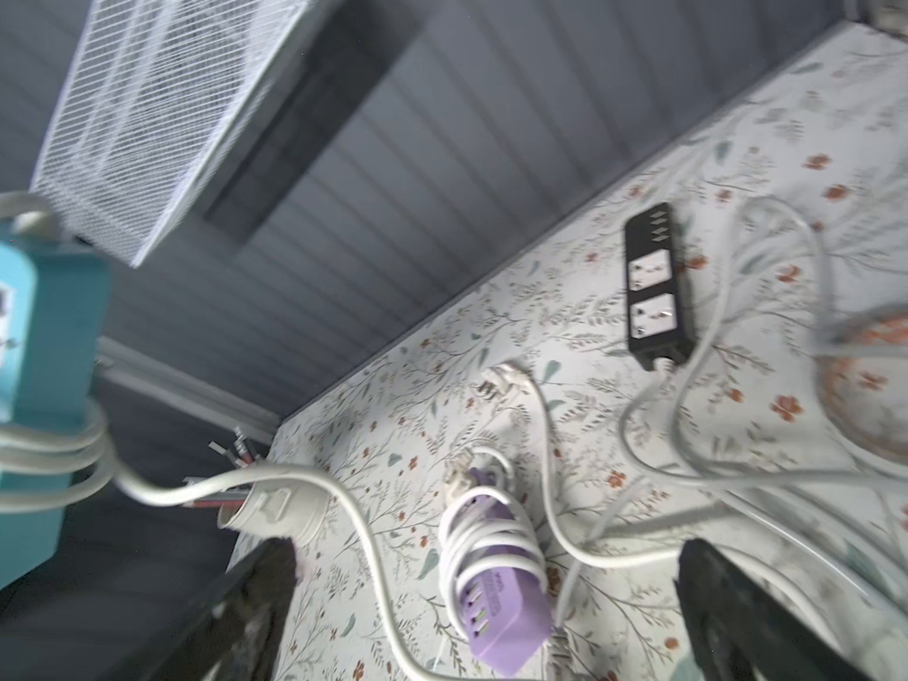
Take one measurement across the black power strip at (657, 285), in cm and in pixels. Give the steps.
Physical size ≈ 4.5 cm
Endpoints: (625, 290), (678, 282)
Apparent size = √((678 − 625)² + (290 − 282)²) = 54 px
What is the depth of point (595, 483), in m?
0.329
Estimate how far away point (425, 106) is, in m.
0.473
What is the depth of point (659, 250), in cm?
36.5
